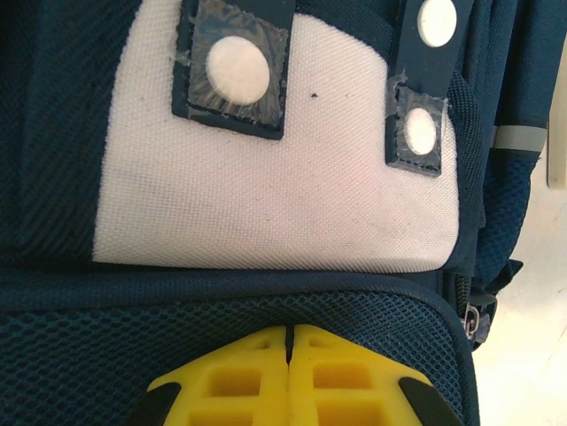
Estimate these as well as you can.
the bag at (x=188, y=209) target offset from the gripper tips = 0.9 inches to the left; 1.5 inches up; 0.0 inches forward
